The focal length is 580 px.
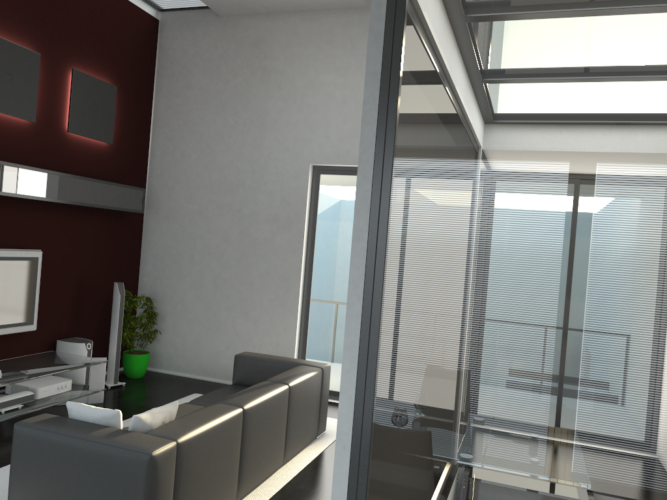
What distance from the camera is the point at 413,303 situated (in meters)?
1.72

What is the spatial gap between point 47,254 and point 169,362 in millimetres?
2080

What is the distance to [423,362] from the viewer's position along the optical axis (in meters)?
1.71

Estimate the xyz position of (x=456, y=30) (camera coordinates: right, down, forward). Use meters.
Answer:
(0.36, -0.64, 1.70)

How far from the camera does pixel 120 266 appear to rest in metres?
7.12

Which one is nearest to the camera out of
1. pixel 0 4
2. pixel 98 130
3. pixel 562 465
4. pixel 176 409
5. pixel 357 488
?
pixel 562 465

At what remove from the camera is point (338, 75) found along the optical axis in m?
6.64

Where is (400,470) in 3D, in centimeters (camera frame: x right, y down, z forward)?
(20, 66, 172)

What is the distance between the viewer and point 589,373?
5.12ft

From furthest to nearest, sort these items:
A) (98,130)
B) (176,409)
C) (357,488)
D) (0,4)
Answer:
(98,130)
(0,4)
(176,409)
(357,488)

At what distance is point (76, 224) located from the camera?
6383 mm

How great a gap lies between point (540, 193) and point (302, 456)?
3768mm

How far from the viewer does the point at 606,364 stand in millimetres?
1547

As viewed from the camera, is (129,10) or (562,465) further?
(129,10)

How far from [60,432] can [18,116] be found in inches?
144

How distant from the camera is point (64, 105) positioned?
240 inches

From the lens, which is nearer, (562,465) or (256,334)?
(562,465)

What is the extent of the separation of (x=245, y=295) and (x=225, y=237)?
76cm

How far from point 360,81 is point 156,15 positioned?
115 inches

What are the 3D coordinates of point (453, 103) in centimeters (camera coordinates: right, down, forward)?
(35, -43, 169)

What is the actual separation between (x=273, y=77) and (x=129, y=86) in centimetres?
177

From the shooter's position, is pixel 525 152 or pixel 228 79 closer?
pixel 525 152

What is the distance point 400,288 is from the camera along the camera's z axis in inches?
68.3
